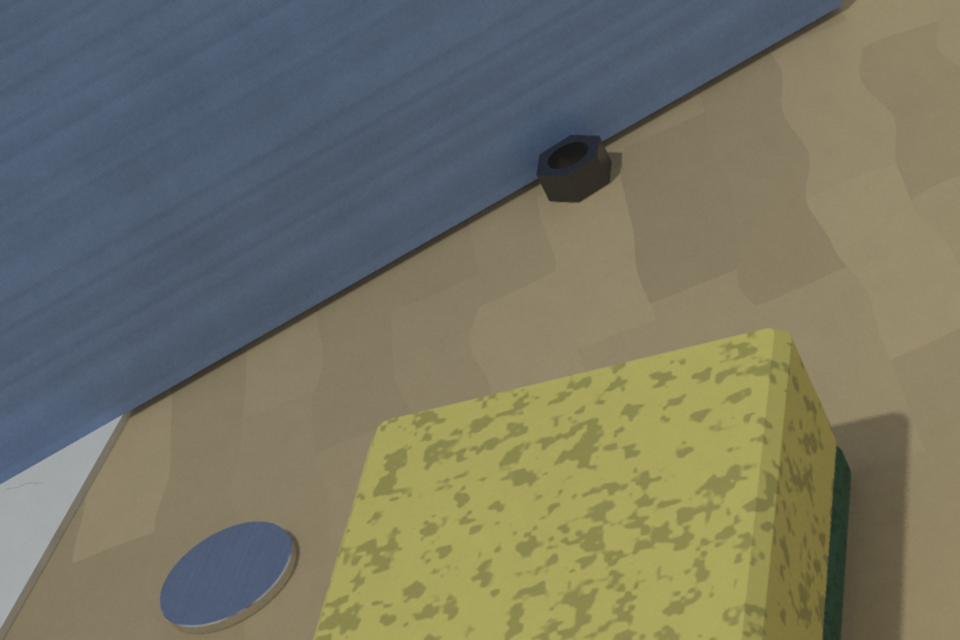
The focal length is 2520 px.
Is the coin at (x=227, y=577) less than 40 in out from the lens? (yes/no) -> yes
What is the Euclidean distance between the nut at (x=574, y=168) and the coin at (x=227, y=577), in inches? -> 4.3 in
What's the camera depth reading for the spot at (x=570, y=218), in inches? -> 19.2 in
Need depth of the nut at (x=574, y=168) from the camera. (Unit: inches) -> 19.2 in
From the camera, how far is the spot at (x=365, y=72), in inches? -> 18.9 in
